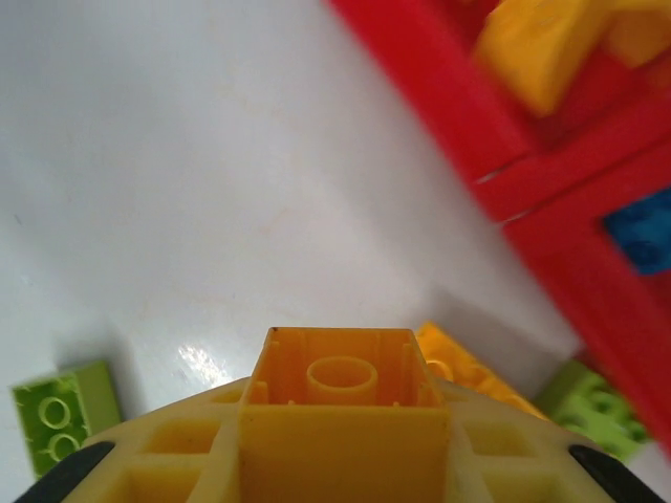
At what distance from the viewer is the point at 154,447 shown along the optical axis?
6.2cm

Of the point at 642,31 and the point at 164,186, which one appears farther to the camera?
the point at 164,186

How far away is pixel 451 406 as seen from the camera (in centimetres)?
7.5

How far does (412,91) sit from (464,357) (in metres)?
0.10

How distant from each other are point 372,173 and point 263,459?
0.14 metres

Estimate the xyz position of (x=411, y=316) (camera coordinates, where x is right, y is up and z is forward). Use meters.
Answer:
(0.034, -0.028, 0.178)

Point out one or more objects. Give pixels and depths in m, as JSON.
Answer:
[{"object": "orange brick", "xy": [346, 377], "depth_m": 0.082}]

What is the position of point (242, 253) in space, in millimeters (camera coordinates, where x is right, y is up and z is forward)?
(-41, -1, 185)

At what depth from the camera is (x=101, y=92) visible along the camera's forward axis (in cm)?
18.9

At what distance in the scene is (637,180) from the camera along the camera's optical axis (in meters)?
0.11

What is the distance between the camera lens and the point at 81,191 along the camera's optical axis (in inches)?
7.57

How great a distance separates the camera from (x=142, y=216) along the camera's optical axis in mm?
189

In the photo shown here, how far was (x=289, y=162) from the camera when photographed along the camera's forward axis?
181 mm

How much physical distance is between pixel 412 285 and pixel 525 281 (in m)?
0.05

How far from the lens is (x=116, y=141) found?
189 millimetres

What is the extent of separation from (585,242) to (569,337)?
2.53 inches

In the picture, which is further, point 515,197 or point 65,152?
point 65,152
